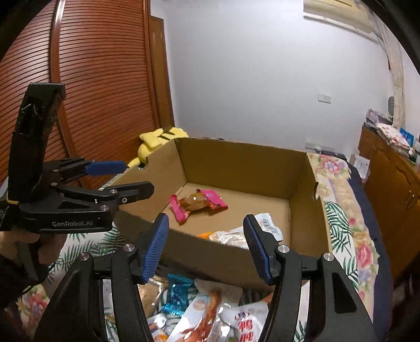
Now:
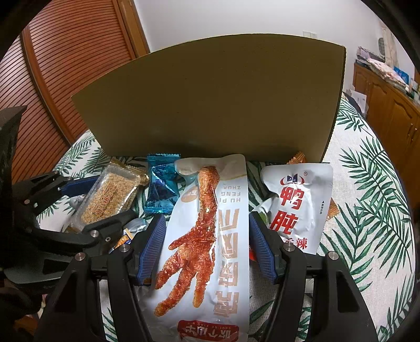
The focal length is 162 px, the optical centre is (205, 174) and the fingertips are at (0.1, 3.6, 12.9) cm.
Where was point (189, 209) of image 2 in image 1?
[196, 315]
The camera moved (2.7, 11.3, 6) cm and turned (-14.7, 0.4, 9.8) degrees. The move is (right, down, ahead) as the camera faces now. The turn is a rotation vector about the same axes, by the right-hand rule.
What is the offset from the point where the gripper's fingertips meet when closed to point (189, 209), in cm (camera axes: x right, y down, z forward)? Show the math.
Match in image 1: (196, 315)
Lens distortion: too large to triangulate
Depth ≈ 12.7 cm
Right of the camera = (x − centre x) × depth ÷ focal length = (189 − 205) × 12.7 ÷ 162 = -1.3 cm
Down from the camera = (y − centre y) × depth ÷ focal length = (209 − 174) × 12.7 ÷ 162 = 2.7 cm
From the fingertips = (right, down, depth) − fingertips = (-1.3, 2.7, 12.7) − (0.1, 3.6, 12.9) = (-1.4, -0.9, -0.2) cm
Between the fingers? yes
